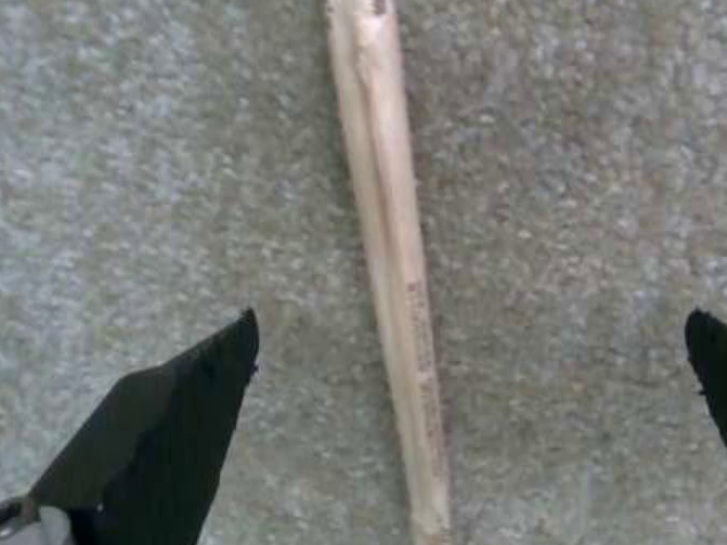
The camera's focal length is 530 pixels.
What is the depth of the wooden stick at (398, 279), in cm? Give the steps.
Actual size ≈ 1.5 cm
Endpoints: (370, 283), (426, 276)
Apparent size = √((426 - 370)² + (283 - 276)²) = 56 px
Depth = focal length · actual size / apparent size = 530 · 1.5 / 56 = 14.2 cm
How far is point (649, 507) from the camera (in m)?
0.151
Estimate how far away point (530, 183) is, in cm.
13.1
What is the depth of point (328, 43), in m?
0.131
